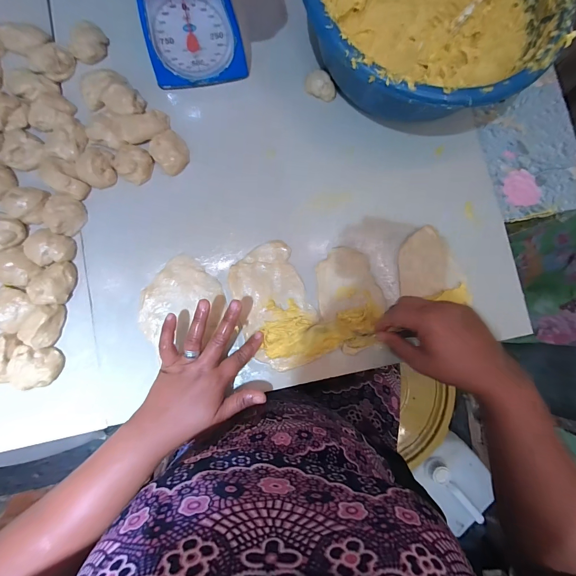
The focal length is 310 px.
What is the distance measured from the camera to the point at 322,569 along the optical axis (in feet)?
0.610

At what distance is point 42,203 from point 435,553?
520 mm

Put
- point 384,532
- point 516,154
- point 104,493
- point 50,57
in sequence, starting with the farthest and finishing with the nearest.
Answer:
point 516,154, point 50,57, point 104,493, point 384,532

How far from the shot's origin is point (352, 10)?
407 mm

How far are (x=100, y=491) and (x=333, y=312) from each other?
307mm

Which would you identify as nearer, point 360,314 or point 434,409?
point 360,314

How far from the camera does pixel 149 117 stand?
1.320ft

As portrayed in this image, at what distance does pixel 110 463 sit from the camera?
30.3 cm

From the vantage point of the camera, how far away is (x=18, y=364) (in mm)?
355

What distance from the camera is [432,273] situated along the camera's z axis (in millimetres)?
419

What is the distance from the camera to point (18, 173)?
39.3 centimetres

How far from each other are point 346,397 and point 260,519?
36.2 centimetres

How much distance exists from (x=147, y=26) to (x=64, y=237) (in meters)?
0.262

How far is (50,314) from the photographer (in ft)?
1.198

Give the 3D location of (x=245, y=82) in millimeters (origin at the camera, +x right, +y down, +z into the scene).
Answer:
(-60, -289, 435)

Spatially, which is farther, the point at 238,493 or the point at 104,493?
the point at 104,493

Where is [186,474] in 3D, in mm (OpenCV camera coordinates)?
(-78, 143, 237)

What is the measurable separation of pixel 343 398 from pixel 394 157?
40.2cm

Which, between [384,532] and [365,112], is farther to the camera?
[365,112]

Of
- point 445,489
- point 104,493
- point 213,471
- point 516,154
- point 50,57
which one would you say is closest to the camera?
point 213,471

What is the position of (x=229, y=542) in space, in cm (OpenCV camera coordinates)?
(-3.7, 15.9, 19.2)

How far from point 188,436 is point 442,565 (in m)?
0.240

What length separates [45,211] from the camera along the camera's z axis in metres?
0.377
